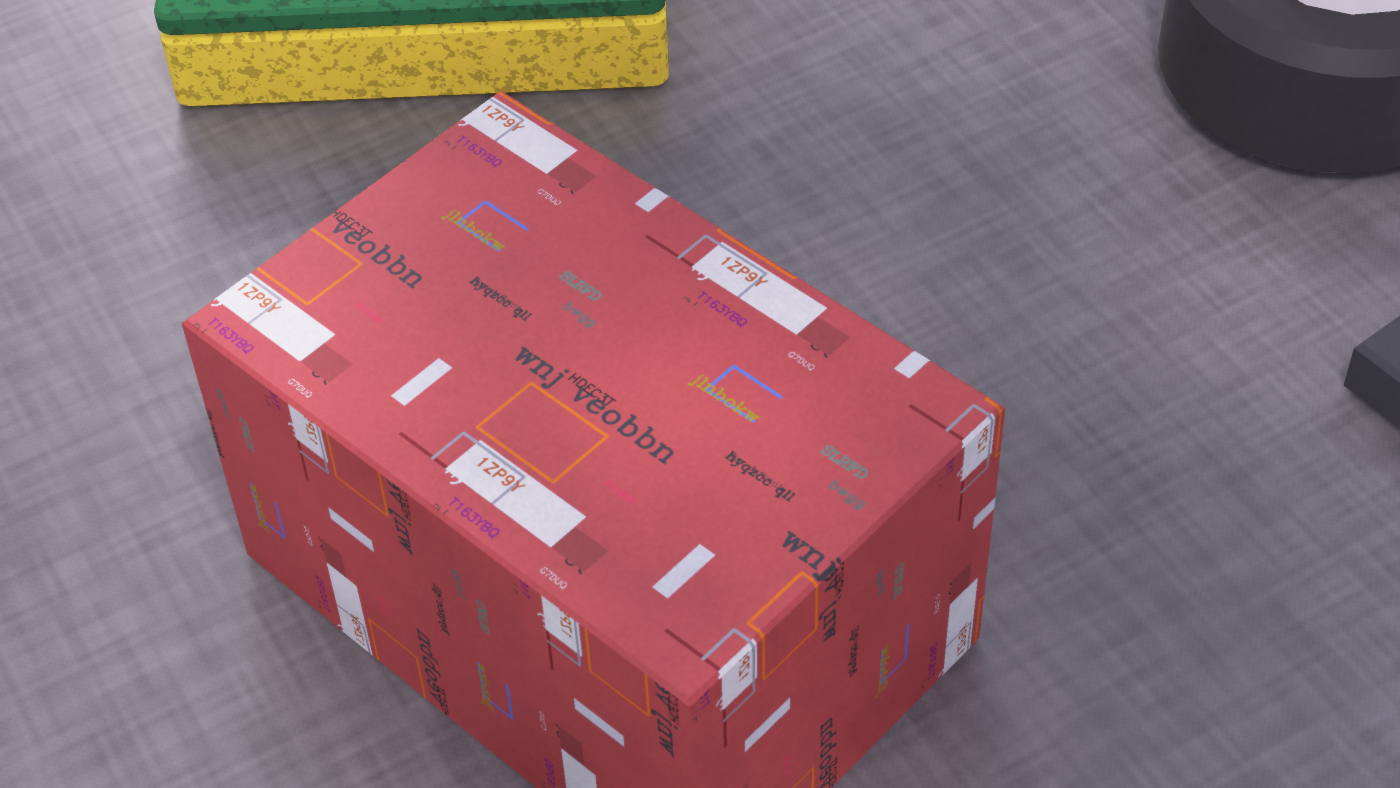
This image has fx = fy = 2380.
Input: Please determine how far apart the spot at pixel (220,426) and the box at (600,470) are.
Output: They're about 8.0 cm apart.
Input: Which is the more distant of the box at (600,470) and the spot at pixel (448,121)?
Output: The spot at pixel (448,121) is the more distant one.
Input: closer one? the spot at pixel (198,289) / the spot at pixel (1397,701)
Output: The spot at pixel (1397,701) is in front.
Input: How much distance separates the camera from the spot at pixel (231,329)?
Output: Its depth is about 39.8 cm.
